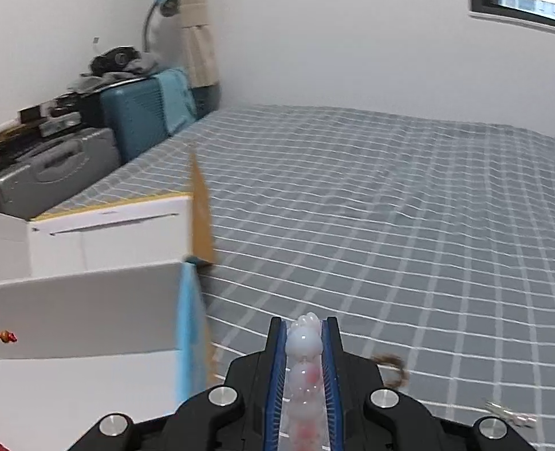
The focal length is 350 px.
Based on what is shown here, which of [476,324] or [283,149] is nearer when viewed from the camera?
[476,324]

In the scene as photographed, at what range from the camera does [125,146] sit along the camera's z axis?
1073 millimetres

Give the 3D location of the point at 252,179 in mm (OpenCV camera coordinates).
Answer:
(-60, -112, 843)

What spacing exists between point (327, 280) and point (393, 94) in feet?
2.824

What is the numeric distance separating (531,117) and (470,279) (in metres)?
0.822

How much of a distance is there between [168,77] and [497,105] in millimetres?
1139

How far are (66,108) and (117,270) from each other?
37.59 inches

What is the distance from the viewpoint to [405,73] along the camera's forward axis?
1.035m

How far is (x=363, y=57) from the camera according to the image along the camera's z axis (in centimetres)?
107.4

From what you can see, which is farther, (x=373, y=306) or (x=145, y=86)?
(x=145, y=86)

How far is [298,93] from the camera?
124.0cm

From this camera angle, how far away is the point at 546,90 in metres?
0.826

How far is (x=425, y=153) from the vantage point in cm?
89.3

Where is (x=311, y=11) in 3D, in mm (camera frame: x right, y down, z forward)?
(102, -750, 1070)

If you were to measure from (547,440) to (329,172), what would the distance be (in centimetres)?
72.4

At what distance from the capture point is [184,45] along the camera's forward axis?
3.875ft

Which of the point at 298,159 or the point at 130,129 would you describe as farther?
the point at 130,129

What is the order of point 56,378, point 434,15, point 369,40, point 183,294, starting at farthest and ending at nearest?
point 369,40, point 434,15, point 56,378, point 183,294

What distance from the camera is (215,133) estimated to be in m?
1.149

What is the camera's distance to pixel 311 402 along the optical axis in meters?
0.105

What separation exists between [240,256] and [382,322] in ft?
0.810

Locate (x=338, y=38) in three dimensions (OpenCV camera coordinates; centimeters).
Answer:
(19.6, -64.5, 108.0)

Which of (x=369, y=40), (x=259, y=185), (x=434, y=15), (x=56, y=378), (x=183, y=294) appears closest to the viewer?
(x=183, y=294)
